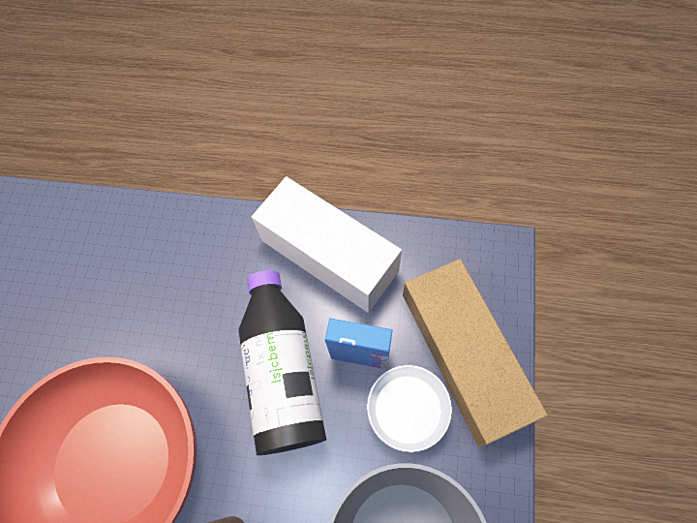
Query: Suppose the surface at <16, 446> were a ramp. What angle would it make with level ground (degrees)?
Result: 60°.
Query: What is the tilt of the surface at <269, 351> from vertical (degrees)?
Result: 87°.
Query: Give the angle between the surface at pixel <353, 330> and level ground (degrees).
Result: 0°.
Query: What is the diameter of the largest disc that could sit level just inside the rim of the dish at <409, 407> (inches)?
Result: 2.7in.
